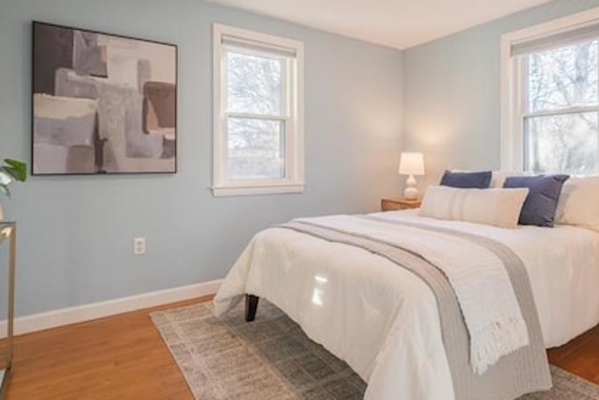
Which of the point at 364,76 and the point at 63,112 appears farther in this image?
the point at 364,76

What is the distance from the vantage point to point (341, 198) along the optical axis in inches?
158

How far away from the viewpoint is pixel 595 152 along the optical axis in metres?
2.77

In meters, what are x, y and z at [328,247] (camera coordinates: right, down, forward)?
(0.16, 0.24, 2.04)

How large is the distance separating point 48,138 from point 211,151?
1.10 meters

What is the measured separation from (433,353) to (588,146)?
8.17 feet

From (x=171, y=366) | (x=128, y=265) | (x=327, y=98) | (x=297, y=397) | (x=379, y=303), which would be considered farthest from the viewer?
(x=327, y=98)

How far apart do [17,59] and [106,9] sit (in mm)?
658

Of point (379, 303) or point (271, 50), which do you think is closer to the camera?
point (379, 303)

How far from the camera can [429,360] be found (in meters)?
1.37

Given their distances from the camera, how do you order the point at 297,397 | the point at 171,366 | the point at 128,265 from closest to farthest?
the point at 297,397
the point at 171,366
the point at 128,265

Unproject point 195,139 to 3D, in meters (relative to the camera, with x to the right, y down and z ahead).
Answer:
(-0.83, -0.51, 3.16)

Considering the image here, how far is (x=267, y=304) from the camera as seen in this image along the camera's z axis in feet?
9.97

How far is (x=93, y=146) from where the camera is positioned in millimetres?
2743

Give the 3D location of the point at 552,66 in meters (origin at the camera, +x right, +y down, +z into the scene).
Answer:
(2.16, -1.14, 3.00)

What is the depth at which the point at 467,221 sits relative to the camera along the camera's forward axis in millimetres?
2576

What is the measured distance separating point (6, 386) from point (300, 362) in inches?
56.2

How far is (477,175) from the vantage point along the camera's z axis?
2974mm

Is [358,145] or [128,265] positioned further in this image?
[358,145]

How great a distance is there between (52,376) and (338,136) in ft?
9.44

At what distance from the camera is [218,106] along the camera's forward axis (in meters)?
3.22

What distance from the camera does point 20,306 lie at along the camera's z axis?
269 cm

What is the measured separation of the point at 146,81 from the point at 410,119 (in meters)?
2.79
